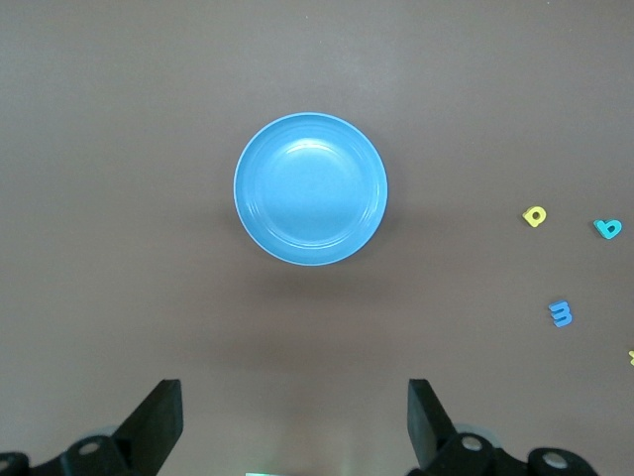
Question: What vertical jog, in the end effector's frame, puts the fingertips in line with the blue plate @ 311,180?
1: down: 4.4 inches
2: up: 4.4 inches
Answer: 2

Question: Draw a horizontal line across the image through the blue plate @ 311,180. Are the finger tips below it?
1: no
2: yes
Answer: 2

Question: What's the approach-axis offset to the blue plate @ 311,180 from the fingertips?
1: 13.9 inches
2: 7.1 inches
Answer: 1

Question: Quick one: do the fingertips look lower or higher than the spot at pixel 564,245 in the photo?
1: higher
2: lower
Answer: 2

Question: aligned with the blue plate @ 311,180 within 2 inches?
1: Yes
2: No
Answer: 2

